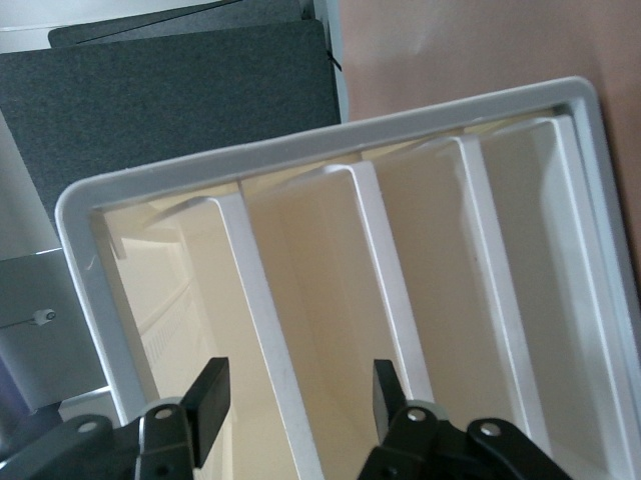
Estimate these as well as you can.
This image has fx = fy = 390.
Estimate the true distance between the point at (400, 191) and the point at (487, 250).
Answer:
0.061 m
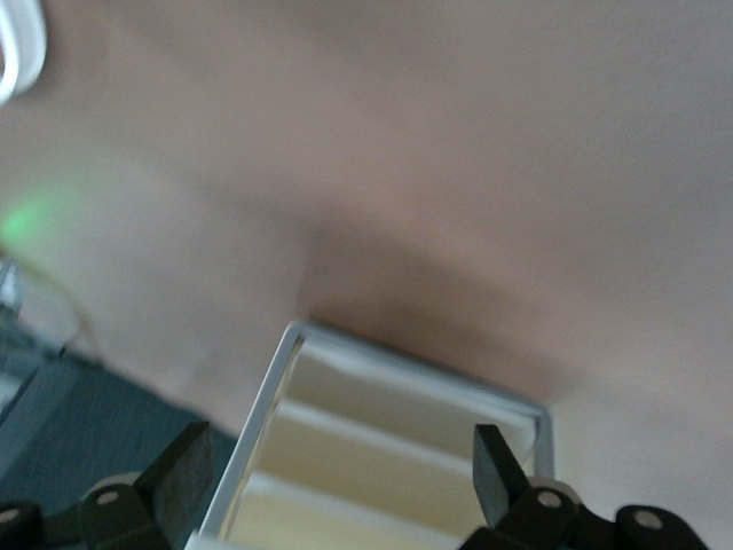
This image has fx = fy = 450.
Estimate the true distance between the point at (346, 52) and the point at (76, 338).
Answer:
0.630 m
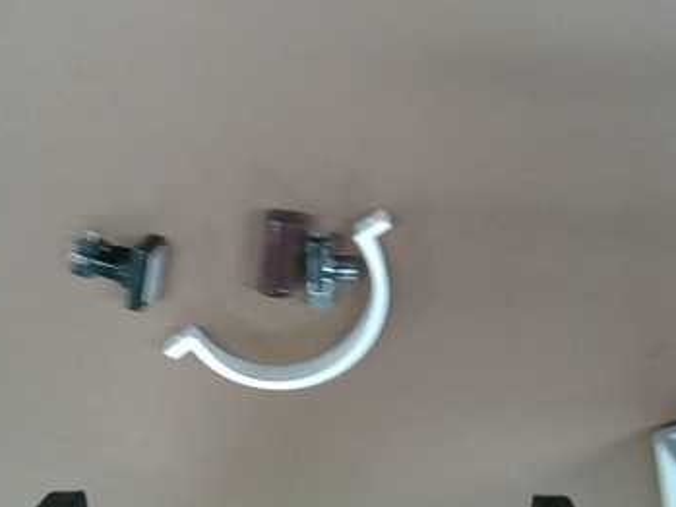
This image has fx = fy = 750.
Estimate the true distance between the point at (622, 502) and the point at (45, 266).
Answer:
0.546 m
